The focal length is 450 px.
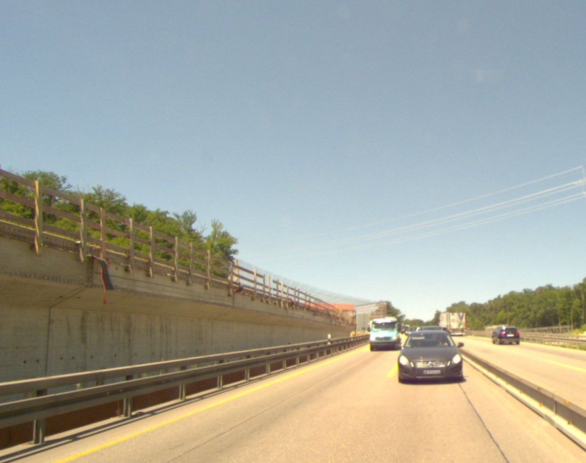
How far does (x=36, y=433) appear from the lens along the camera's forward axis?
744cm

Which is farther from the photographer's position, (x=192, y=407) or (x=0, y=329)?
(x=0, y=329)

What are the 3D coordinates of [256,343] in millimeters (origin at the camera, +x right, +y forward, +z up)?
(-2126, 29606, -7080)

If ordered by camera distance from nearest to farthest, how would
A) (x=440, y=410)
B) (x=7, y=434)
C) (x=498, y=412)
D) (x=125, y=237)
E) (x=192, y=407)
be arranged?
(x=7, y=434)
(x=498, y=412)
(x=440, y=410)
(x=192, y=407)
(x=125, y=237)

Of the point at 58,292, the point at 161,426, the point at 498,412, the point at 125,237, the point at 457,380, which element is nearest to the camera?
the point at 498,412

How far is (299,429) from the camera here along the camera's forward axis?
7398 millimetres

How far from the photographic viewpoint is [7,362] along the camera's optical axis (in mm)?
13094

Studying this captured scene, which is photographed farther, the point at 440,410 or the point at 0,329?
the point at 0,329

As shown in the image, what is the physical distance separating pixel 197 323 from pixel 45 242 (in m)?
9.95

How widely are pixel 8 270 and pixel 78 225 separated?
7.65ft

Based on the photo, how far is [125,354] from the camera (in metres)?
17.3

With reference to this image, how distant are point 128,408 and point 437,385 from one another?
7354mm

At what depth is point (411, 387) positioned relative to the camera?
1153cm

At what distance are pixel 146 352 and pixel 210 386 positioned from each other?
17.6 feet

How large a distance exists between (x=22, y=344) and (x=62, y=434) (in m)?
5.45

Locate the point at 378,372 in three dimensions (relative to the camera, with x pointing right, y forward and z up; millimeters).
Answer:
(3104, 16049, -5128)

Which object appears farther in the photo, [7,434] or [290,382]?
[290,382]

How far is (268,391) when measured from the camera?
1257cm

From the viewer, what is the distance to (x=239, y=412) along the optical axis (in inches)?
374

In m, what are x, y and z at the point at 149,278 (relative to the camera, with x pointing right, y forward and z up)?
(-4.48, 17.01, -1.74)

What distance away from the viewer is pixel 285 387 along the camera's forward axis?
13.3m

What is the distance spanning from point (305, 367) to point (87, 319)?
330 inches

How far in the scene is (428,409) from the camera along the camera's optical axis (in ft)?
27.0
